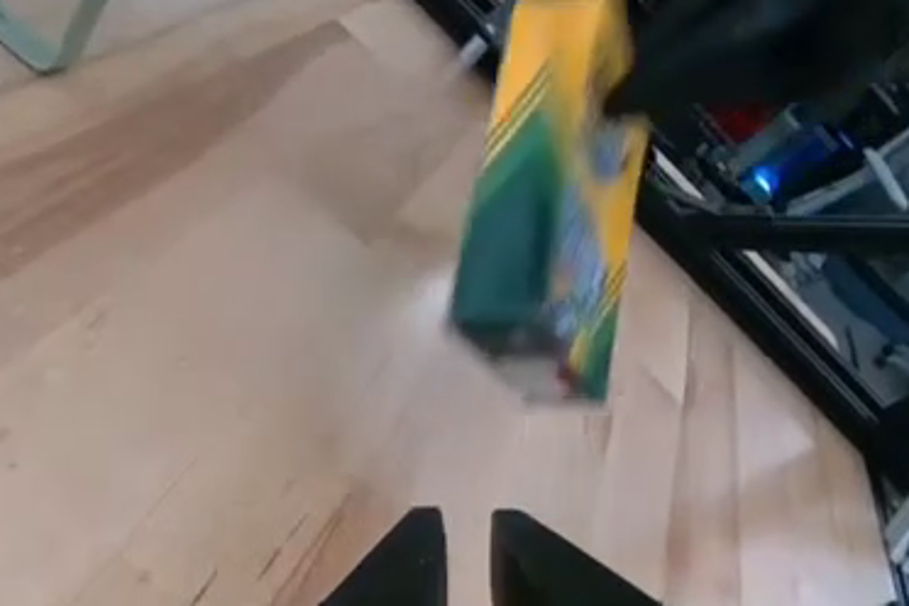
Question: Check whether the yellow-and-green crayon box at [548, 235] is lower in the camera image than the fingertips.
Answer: No.

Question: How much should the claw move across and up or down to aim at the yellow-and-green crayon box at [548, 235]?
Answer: Roughly 0.028 meters right and 0.028 meters up.

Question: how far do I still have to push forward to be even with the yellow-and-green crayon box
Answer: That'd be 0.113 meters.

